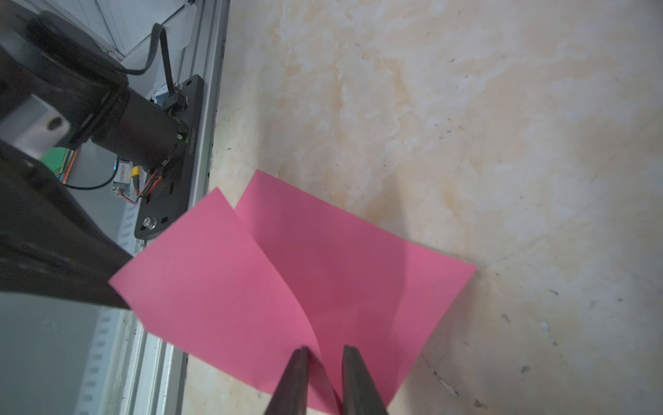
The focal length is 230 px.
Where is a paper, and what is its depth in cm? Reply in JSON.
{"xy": [371, 293], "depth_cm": 13.5}
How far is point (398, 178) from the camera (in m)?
0.155
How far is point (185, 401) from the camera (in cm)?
17.9
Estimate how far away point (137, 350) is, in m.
0.210
